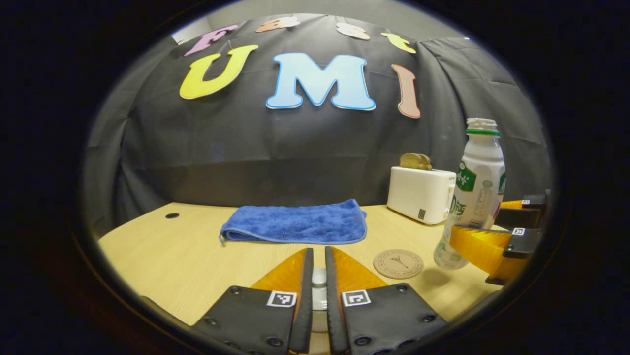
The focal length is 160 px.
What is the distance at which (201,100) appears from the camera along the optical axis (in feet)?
1.373

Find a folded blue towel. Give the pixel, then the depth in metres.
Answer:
(295, 224), 0.358 metres

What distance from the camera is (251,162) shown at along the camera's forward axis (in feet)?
1.624

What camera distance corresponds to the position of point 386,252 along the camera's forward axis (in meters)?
0.259

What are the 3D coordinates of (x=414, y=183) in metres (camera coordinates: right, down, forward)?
(0.304, 0.014, 0.409)

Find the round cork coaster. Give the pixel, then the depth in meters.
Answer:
(398,264), 0.214 meters

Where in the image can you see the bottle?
[477,192]

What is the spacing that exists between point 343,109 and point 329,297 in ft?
1.884

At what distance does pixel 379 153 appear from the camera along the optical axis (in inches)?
21.34

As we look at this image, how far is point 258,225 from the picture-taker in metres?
0.344

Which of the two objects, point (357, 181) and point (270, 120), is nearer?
point (270, 120)

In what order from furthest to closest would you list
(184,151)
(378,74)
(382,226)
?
(378,74), (184,151), (382,226)

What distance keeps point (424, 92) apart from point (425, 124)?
22.9cm

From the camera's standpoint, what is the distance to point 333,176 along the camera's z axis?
0.535 m

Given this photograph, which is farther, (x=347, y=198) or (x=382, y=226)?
(x=347, y=198)

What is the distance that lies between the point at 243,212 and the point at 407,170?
0.528m

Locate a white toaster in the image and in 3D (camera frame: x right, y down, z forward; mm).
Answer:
(421, 195), at (312, 53, 381)

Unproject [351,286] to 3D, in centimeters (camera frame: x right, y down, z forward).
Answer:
(2.3, 7.6, 7.4)

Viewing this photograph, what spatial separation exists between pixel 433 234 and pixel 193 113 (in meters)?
0.921

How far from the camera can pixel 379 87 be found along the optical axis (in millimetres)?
512

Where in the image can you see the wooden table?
(162,256)

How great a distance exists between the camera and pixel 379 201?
1.884 feet
